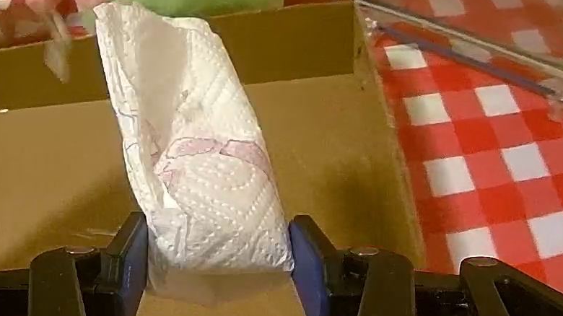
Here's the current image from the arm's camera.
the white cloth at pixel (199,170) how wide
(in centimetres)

Around 4.4 centimetres, I'd say.

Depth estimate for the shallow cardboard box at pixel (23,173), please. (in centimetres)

Its depth is about 36.5 centimetres.

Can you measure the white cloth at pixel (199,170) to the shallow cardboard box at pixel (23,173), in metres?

It's about 0.250 metres.

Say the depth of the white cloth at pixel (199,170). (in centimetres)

15.6 centimetres, roughly.

